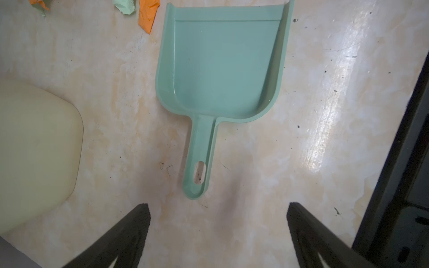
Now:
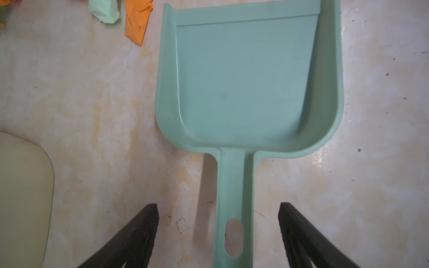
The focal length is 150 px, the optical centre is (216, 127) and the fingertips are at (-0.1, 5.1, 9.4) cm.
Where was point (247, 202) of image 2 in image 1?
[209, 150]
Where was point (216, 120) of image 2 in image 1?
[199, 95]
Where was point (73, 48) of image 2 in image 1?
[100, 31]
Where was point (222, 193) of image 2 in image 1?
[194, 144]
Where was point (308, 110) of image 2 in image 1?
[265, 92]
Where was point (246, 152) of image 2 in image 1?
[214, 118]
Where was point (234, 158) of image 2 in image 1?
[206, 121]
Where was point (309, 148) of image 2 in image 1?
[253, 116]
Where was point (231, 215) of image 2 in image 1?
[199, 159]
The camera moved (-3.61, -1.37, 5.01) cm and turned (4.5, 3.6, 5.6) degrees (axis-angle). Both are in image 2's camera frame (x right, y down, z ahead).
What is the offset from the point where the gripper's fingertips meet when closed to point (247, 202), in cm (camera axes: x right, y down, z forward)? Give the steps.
Match in image 1: (209, 150)
Lens distortion: small
With the camera's turn undone = (209, 150) rotated by (-4.5, -3.6, -5.6) degrees = (202, 163)
Disparity in x = 202 - 247 = -45 px
Pixels from centre = 202 - 216 = -14 px
Depth = (focal length · move right - pixels from centre · move ahead) / disparity = (150 · (-3.61) - (-14) · 5.01) / (-45) = (-541.5 - (-70.14)) / (-45) = -471.36 / (-45) = 10.5 cm
Right of the camera ≈ 2.2 cm
Down from the camera ≈ 4.9 cm
From the fingertips = (right, down, depth) - fingertips = (2.2, 4.9, 10.5) - (-0.1, 5.1, 9.4) = (2.3, -0.2, 1.1) cm
Between the fingers? maybe
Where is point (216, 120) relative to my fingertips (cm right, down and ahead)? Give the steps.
Match in image 1: (199, 95)
Lens distortion: small
With the camera's turn undone = (199, 95) rotated by (-4.5, -3.6, -5.6) degrees = (187, 109)
Disparity in x = 187 - 216 = -29 px
Pixels from centre = 187 - 216 = -29 px
Depth = (focal length · move right - pixels from centre · move ahead) / disparity = (150 · (-3.61) - (-29) · 5.01) / (-29) = (-541.5 - (-145.29)) / (-29) = -396.21 / (-29) = 13.7 cm
Right of the camera = (x - centre x) · depth / focal length = (216 - 216) · 13.7 / 150 = 0.0 cm
Down from the camera = (y - centre y) · depth / focal length = (120 - 127) · 13.7 / 150 = -0.6 cm
From the fingertips = (right, down, depth) - fingertips = (0.0, -0.6, 13.7) - (-0.1, 5.1, 9.4) = (0.1, -5.7, 4.3) cm
Between the fingers? no
